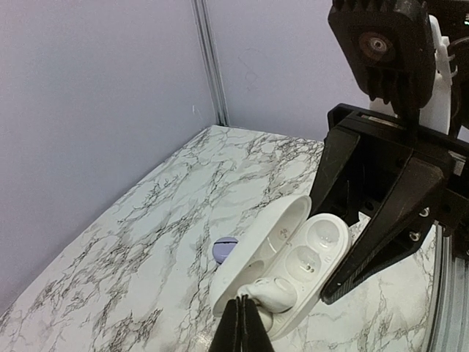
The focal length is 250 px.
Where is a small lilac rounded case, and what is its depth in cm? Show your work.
Position in the image: (223, 245)
Endpoints: (214, 258), (230, 237)
Apparent size = √((230 - 214)² + (258 - 237)²) = 26 px
Physical size ≈ 4.6 cm
Distance = focal length × physical size / apparent size = 250 × 4.6 / 26 = 44.2 cm
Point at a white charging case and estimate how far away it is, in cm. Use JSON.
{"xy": [289, 247], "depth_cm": 10.5}
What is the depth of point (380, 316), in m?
0.278
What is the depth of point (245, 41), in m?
0.650
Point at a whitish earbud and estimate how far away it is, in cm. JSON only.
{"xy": [274, 292], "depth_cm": 9.3}
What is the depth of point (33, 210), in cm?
41.4
